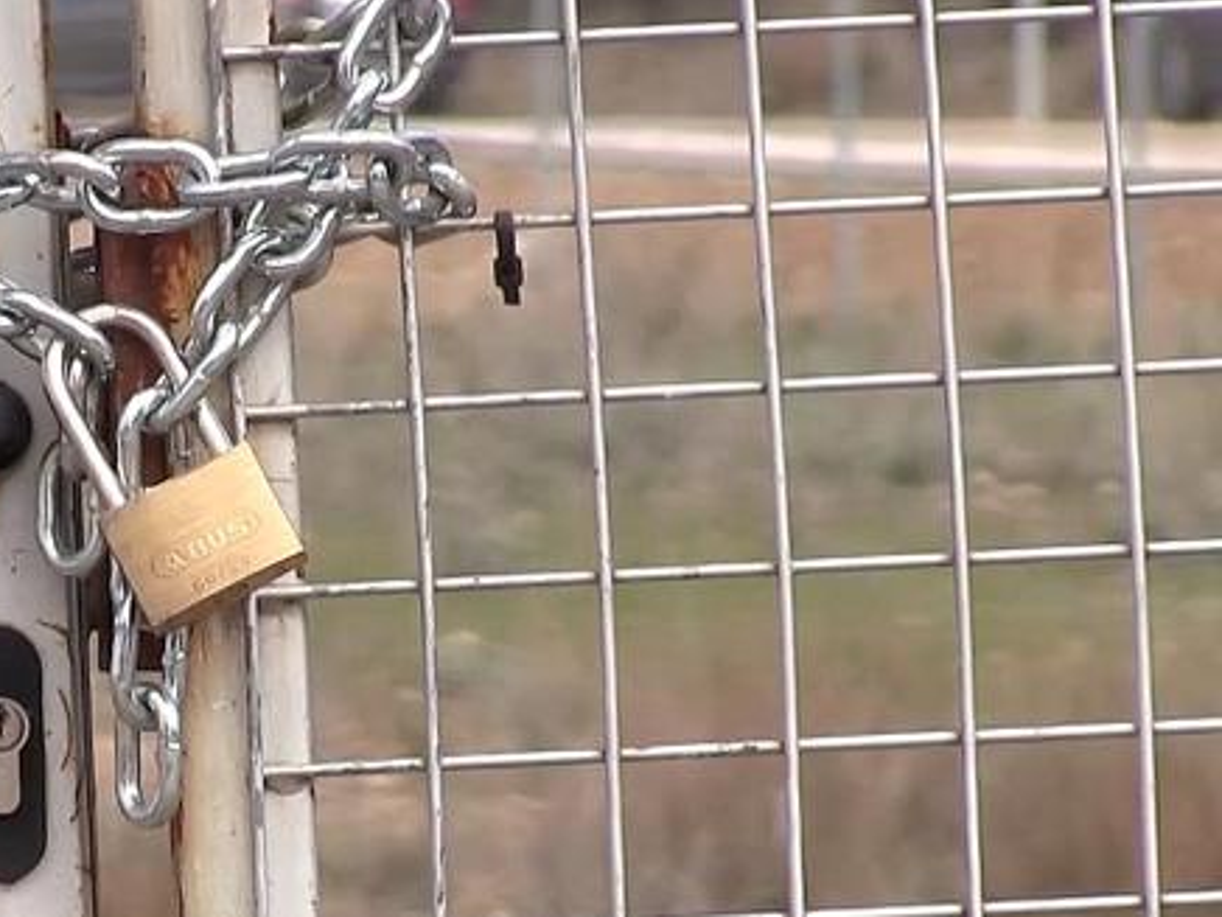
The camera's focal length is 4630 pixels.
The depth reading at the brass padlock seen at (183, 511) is one hundred forty-four centimetres.
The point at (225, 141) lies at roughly one hundred forty-eight centimetres from the camera.
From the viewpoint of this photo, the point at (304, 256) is one hundred forty-six centimetres away.
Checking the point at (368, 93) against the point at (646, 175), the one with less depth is the point at (368, 93).
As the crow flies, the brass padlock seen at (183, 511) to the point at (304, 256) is nine centimetres.
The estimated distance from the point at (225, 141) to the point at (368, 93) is five centimetres.
